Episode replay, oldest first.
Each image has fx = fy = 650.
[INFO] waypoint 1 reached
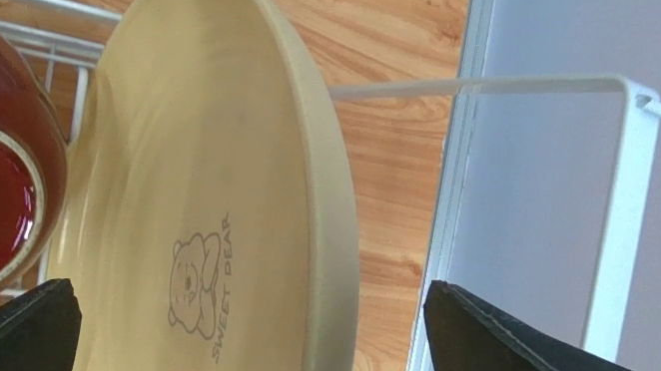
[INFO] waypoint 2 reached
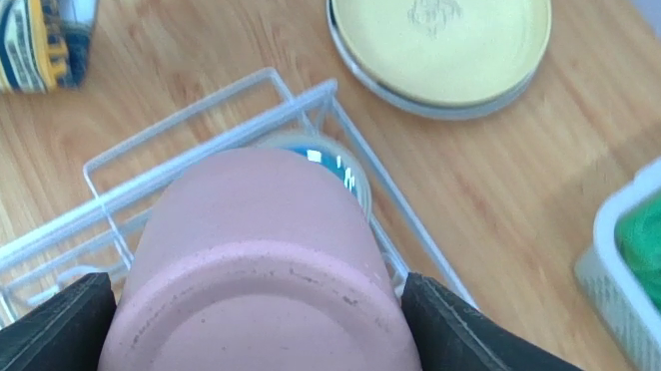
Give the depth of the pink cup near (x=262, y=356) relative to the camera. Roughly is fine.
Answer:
4 inches
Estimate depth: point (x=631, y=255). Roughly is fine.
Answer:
20 inches
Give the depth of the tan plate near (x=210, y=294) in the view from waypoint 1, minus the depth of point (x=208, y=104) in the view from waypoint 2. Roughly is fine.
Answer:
-14 inches
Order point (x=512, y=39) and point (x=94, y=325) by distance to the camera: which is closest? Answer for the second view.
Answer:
Point (x=94, y=325)
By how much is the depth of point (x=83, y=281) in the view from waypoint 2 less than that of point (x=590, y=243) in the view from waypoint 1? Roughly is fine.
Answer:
12 inches
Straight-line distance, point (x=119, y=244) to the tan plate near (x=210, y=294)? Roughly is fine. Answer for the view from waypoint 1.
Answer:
3 inches
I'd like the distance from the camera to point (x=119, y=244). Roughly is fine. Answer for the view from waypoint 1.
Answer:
10 inches
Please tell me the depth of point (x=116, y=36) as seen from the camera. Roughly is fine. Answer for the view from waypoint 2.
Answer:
22 inches
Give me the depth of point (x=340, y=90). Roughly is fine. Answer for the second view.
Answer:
23 inches
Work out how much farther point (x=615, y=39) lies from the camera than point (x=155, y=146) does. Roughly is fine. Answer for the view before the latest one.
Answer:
9 inches
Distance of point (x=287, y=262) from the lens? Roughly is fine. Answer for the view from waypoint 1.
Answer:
6 inches
